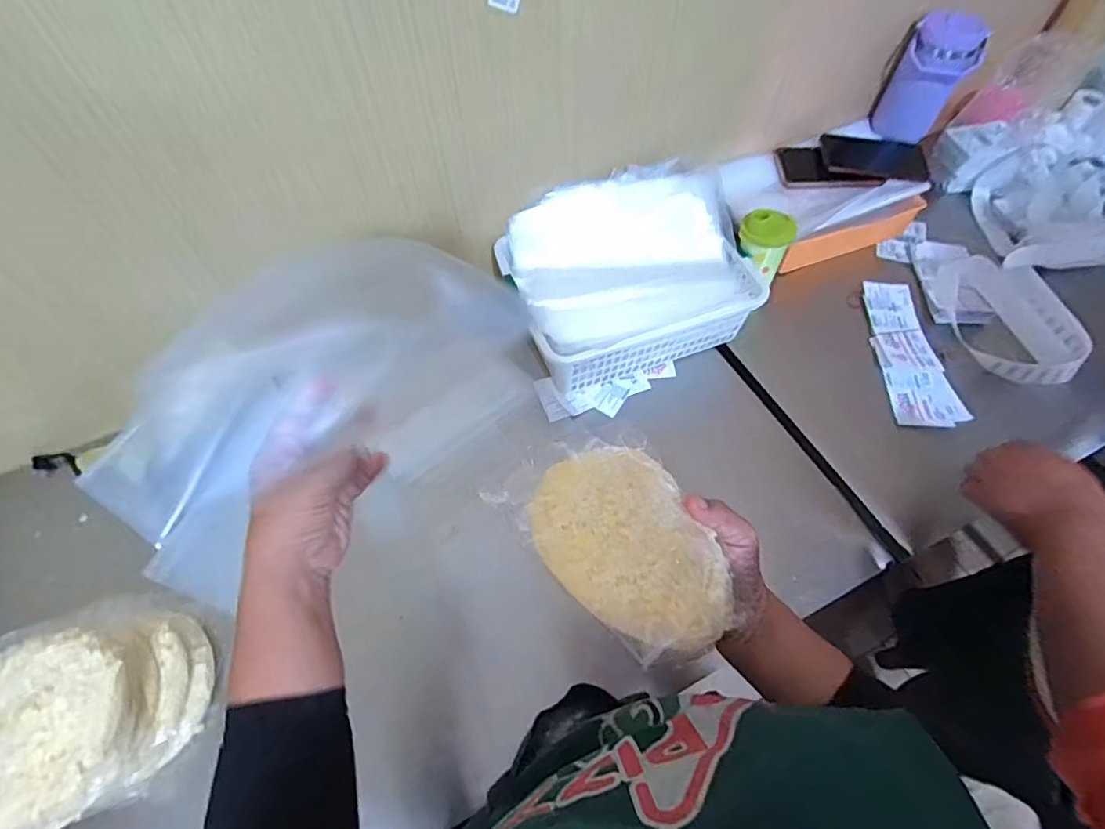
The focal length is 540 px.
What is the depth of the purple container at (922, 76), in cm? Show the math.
Edge pixels: (965, 12), (887, 139)
Physical size ≈ 23.5 cm
Size in pixels = sqrt((965 - 887)^2 + (139 - 12)^2) = 149 px
Distance = focal length * physical size / size in pixels = 540 * 23.5 / 149 = 85.2 cm
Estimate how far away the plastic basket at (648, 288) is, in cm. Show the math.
Edge pixels: (531, 334), (734, 234)
Physical size ≈ 31.6 cm
Size in pixels = sqrt((734 - 531)^2 + (334 - 234)^2) = 226 px
Distance = focal length * physical size / size in pixels = 540 * 31.6 / 226 = 75.5 cm
